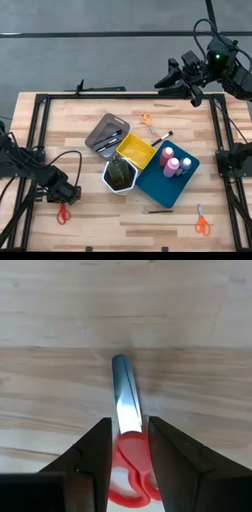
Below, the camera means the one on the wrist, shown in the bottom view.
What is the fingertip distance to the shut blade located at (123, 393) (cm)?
About 1.7 cm straight-line.
